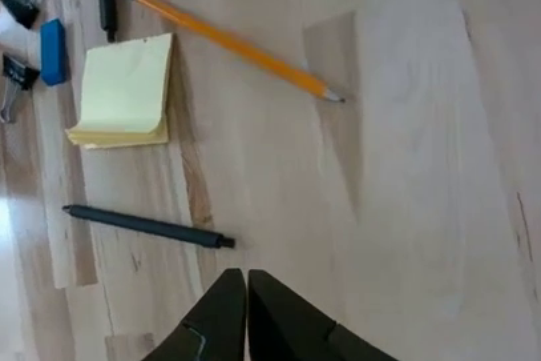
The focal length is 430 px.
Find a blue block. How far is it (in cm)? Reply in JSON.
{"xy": [55, 53], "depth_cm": 33.8}
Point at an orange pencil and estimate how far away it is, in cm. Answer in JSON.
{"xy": [234, 44], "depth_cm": 27.4}
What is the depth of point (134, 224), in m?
0.303
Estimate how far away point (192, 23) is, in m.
0.288
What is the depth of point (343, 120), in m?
0.245
